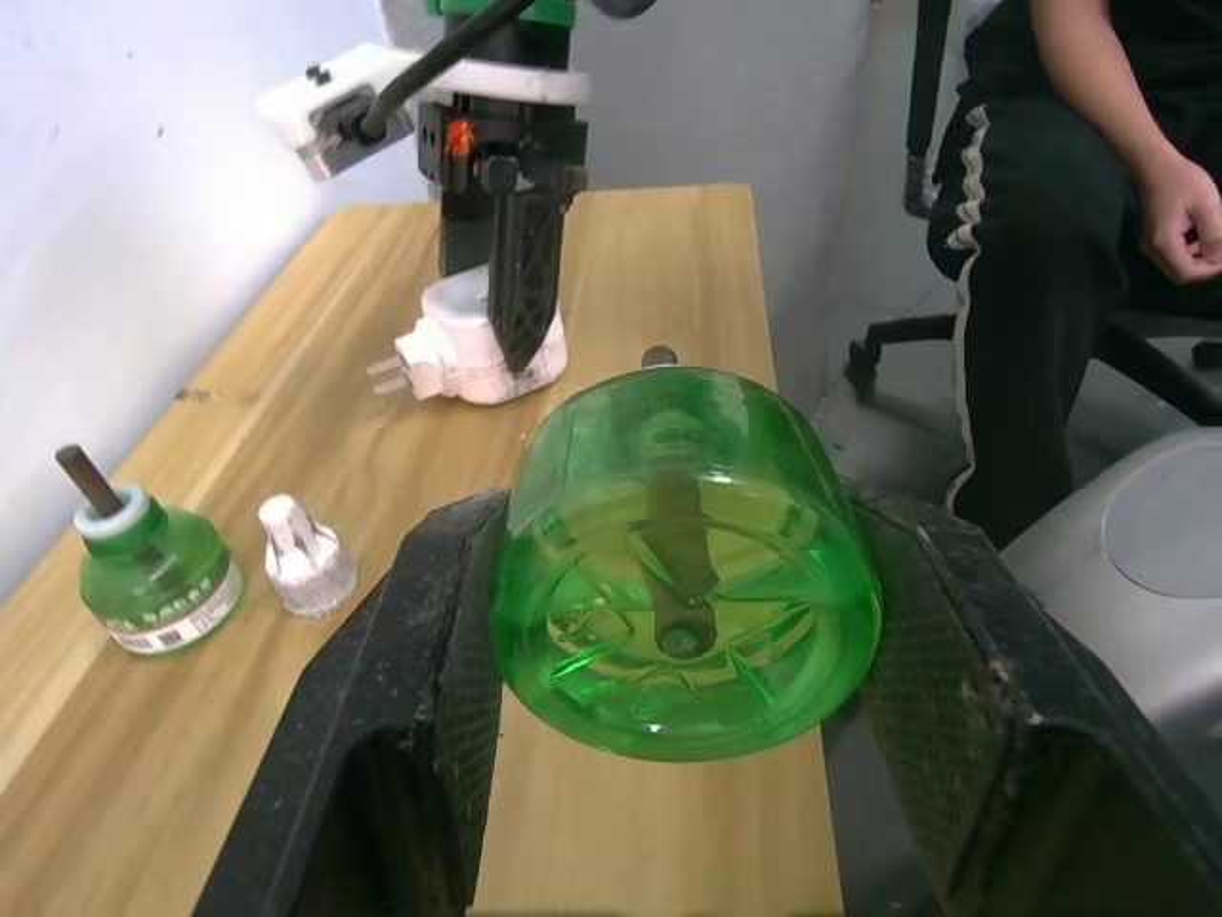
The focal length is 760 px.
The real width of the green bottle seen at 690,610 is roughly 4.0 cm.
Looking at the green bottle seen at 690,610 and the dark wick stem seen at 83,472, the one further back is the dark wick stem.
